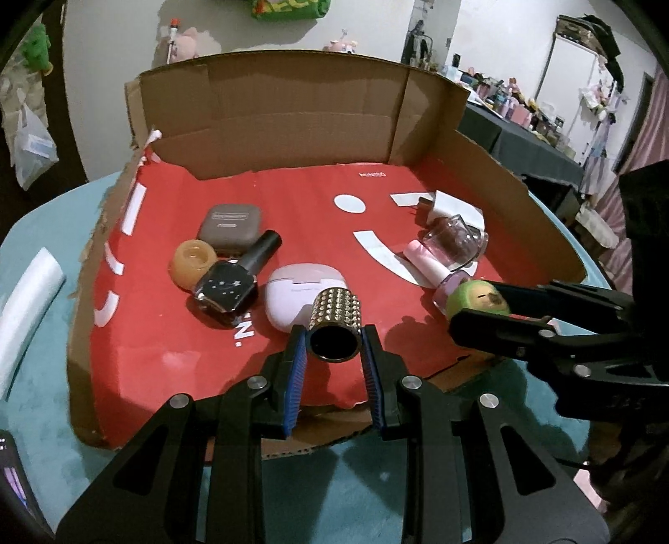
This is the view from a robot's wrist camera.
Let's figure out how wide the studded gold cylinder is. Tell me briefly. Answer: Somewhere near 2.4 cm.
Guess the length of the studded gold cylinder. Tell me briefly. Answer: Somewhere around 3.7 cm.
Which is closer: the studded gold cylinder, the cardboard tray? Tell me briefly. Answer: The studded gold cylinder is closer to the camera.
